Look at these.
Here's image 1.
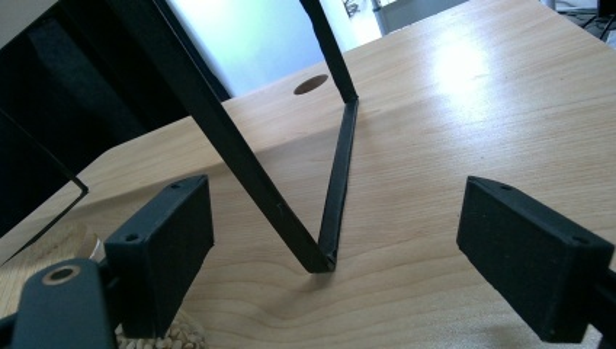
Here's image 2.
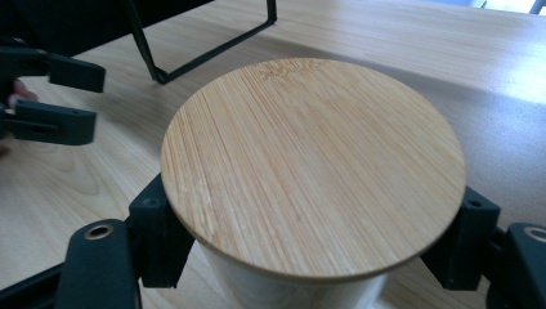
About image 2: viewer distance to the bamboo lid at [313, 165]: 2.7 inches
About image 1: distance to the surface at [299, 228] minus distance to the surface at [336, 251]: -1.1 inches
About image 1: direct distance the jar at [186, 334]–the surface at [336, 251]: 3.3 inches
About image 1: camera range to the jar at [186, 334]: 6.0 inches
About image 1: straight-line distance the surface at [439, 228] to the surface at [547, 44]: 7.6 inches
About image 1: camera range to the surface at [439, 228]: 6.0 inches
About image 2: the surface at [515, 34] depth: 12.9 inches
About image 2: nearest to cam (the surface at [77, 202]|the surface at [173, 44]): the surface at [77, 202]
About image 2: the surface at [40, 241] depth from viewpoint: 6.7 inches
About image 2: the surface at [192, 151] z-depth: 2.9 inches
